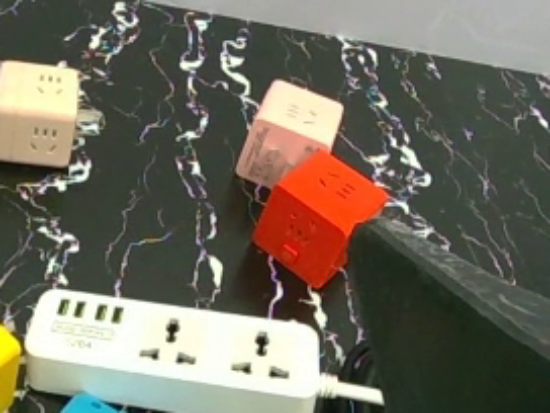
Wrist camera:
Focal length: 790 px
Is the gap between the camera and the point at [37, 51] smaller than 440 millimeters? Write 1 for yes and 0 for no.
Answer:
0
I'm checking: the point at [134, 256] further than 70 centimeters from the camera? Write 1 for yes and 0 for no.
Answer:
0
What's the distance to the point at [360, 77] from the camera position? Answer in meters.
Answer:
0.775 meters.
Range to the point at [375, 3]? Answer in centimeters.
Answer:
80.2 centimeters.
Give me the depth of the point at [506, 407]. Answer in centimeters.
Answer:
9.8 centimeters.
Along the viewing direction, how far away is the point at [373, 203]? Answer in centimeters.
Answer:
54.9 centimeters.
